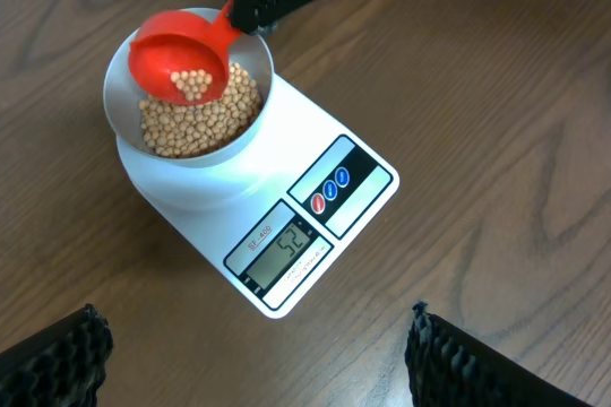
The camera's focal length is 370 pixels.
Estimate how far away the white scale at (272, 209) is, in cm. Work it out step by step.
True span: about 15.1 cm
Edges: (189, 240), (313, 102)
Span in pixels = sqrt((313 - 189)^2 + (240 - 102)^2) = 186 px
Distance from the camera = focal length * true span / span in pixels = 370 * 15.1 / 186 = 30.0 cm
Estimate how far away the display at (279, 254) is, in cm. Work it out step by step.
True span: about 5.2 cm
Edges: (254, 281), (301, 231)
Span in pixels = sqrt((301 - 254)^2 + (281 - 231)^2) = 69 px
Distance from the camera = focal length * true span / span in pixels = 370 * 5.2 / 69 = 27.9 cm
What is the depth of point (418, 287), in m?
0.281
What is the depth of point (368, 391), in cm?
26.6
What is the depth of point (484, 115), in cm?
31.2
